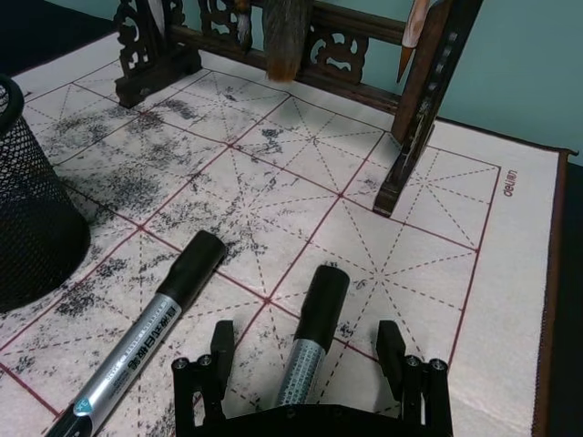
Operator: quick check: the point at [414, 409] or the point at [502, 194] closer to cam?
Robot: That would be the point at [414, 409].
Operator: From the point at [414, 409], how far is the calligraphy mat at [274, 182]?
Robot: It's about 18.7 centimeters.
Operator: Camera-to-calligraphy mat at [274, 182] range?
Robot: Looks like 27.5 centimeters.
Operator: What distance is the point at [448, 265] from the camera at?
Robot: Its depth is about 22.9 centimeters.
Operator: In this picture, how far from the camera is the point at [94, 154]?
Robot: Approximately 29.0 centimeters.
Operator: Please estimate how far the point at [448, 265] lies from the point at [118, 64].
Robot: Looks like 38.8 centimeters.
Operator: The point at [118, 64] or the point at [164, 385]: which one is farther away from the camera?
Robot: The farther one is the point at [118, 64].
